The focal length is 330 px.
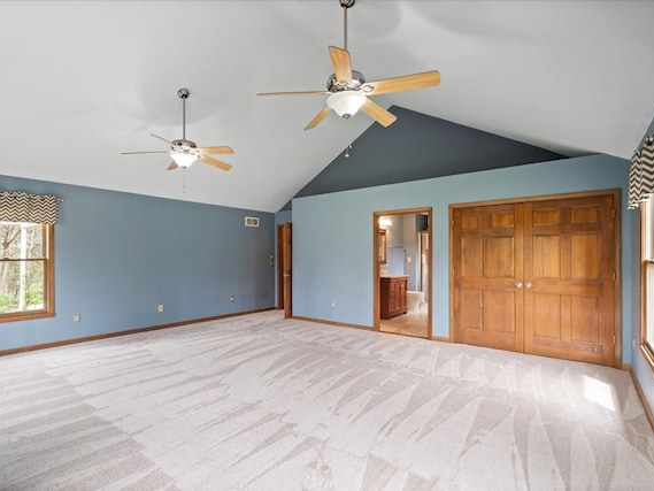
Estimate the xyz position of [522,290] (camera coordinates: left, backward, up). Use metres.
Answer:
(-2.62, -4.58, -0.61)

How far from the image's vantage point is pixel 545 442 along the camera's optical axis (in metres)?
2.45

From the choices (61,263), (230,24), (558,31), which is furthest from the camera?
(61,263)

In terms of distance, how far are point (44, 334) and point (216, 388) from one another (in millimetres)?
3300

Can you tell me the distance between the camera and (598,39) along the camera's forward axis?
2.07 m

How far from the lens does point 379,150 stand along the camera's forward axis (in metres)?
6.39

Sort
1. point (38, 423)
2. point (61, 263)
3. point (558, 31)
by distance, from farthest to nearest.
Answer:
point (61, 263)
point (38, 423)
point (558, 31)

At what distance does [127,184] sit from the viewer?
5.33m

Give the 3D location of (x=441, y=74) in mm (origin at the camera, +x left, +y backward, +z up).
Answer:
(-1140, -3368, 1712)

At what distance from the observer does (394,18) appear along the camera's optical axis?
8.96 feet

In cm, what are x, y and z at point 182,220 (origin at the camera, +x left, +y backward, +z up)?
(285, -633, 49)

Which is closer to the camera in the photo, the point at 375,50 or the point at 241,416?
the point at 241,416

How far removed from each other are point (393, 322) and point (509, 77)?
4.62 m

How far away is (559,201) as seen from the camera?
14.3 ft

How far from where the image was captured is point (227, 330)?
579cm

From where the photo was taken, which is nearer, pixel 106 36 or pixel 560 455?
pixel 560 455

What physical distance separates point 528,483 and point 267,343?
11.9 ft

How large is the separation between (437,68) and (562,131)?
158cm

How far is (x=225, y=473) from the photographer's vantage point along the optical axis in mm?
2019

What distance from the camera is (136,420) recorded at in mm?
2626

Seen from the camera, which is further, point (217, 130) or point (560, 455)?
point (217, 130)

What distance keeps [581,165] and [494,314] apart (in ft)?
7.13

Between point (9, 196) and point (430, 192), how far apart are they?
6.02 m
